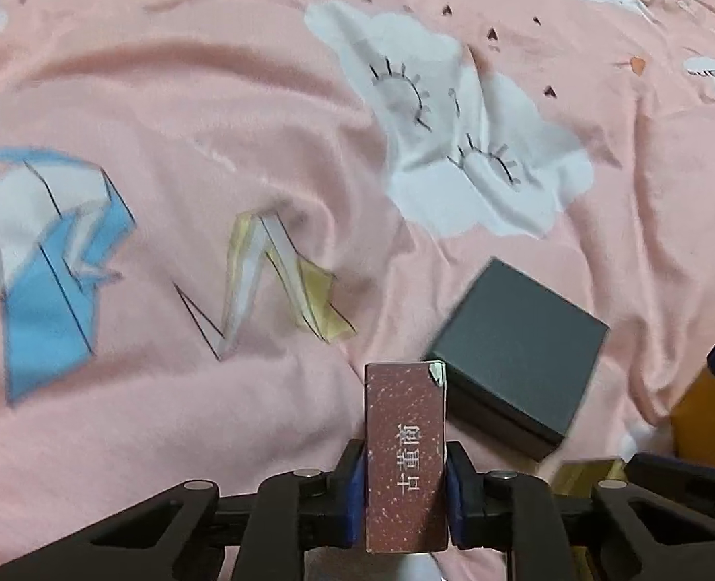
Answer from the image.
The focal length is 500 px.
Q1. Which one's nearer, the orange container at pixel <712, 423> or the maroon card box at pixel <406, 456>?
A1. the maroon card box

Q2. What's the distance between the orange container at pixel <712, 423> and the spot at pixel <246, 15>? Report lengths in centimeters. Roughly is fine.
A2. 37 cm

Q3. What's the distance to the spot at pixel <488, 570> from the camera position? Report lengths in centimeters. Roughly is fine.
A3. 21 cm

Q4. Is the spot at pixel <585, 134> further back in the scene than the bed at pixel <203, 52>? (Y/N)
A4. Y

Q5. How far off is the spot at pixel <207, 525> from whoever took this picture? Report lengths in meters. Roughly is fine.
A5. 0.08 m

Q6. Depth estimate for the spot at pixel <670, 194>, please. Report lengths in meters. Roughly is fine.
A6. 0.31 m

